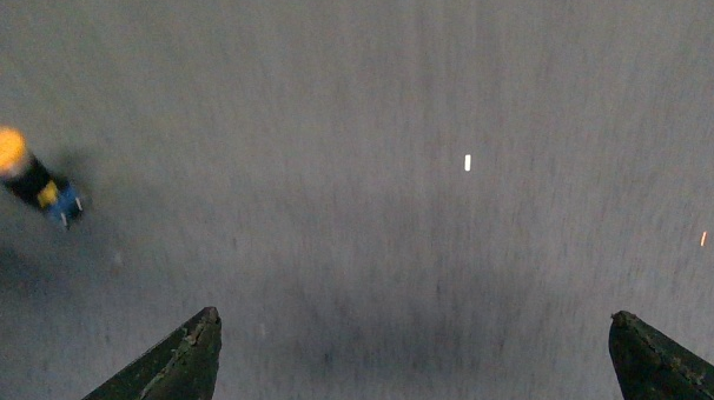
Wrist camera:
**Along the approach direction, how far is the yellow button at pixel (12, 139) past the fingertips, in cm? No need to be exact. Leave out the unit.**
22

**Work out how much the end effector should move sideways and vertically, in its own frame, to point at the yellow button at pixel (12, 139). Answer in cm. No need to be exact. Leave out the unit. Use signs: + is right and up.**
(-26, -4)

